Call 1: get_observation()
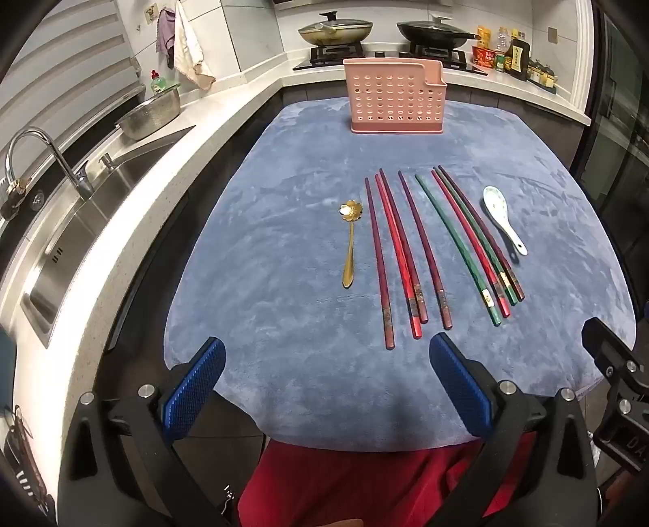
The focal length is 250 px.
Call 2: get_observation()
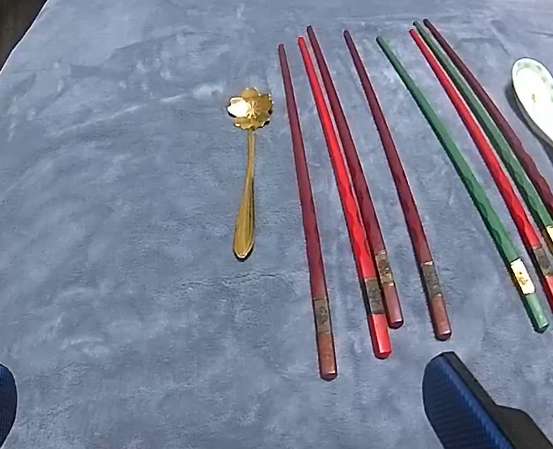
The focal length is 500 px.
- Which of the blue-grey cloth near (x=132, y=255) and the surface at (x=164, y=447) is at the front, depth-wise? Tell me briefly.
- The surface at (x=164, y=447), by the look of it.
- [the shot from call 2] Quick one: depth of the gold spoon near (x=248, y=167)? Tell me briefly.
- Roughly 11.4 inches.
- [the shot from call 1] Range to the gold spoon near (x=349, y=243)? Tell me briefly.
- Maybe 11.1 inches.
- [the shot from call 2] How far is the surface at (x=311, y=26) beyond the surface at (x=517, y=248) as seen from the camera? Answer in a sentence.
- The gap is 4.5 inches.
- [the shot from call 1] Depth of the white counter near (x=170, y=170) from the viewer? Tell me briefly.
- Estimated at 13.7 inches.
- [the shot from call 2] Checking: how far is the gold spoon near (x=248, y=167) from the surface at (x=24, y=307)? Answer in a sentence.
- They're about 5.9 inches apart.
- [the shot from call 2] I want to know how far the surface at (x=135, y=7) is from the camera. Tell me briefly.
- Somewhere near 15.7 inches.
